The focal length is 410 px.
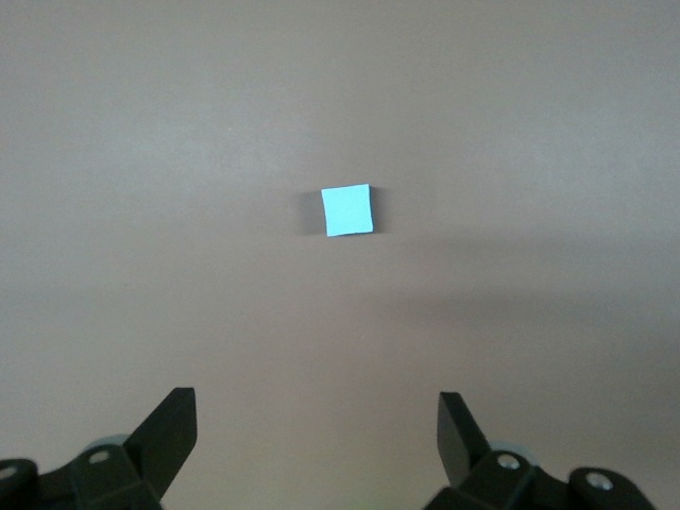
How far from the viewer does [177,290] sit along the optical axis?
604 millimetres

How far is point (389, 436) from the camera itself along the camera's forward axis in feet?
2.081

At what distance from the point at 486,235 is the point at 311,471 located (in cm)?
45.0

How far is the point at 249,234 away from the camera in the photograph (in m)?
0.592

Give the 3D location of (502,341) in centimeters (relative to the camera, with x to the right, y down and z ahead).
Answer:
(23.7, 12.2, 61.2)

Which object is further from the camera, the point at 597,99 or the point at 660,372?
the point at 660,372

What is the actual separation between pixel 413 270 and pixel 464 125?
0.702ft

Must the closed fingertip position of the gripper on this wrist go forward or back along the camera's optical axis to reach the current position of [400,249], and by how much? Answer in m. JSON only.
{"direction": "forward", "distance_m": 0.430}

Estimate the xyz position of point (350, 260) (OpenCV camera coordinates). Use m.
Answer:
(0.010, 0.002, 0.597)

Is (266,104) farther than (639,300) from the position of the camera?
No

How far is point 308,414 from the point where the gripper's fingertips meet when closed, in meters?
0.500

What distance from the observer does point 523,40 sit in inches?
21.79

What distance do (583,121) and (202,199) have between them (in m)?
0.546

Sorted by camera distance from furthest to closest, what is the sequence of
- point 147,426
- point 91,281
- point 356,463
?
point 356,463 > point 91,281 > point 147,426

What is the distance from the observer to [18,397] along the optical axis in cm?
62.8

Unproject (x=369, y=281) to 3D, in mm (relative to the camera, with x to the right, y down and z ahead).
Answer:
(38, 31, 601)

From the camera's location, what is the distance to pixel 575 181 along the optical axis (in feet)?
1.901

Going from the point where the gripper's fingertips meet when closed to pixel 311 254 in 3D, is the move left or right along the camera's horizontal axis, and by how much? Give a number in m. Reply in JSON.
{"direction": "left", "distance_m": 0.035}

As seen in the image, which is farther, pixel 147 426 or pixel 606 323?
pixel 606 323

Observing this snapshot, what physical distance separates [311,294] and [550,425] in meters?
0.420

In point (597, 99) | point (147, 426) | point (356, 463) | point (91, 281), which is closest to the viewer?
point (147, 426)

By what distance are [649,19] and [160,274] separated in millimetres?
761

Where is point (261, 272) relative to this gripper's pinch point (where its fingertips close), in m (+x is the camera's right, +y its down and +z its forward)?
(-0.108, -0.043, 0.435)

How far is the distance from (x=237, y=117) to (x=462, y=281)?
1.296 feet

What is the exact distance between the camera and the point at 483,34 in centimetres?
55.3

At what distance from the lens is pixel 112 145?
574mm

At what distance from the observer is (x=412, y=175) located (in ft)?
1.902
